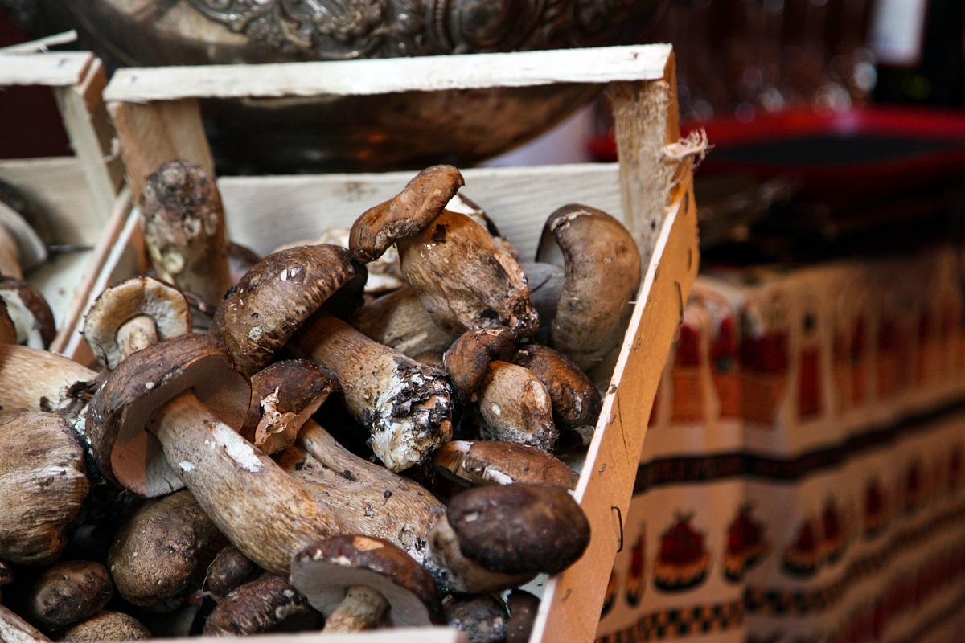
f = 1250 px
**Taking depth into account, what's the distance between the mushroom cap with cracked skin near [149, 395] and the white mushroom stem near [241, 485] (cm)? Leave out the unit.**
5.9

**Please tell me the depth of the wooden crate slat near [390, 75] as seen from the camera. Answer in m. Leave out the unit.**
0.723

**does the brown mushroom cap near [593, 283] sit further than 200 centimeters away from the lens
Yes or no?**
no

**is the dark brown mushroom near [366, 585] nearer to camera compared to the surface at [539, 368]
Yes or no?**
yes

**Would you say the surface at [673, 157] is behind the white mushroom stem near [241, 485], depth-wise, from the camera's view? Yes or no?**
yes

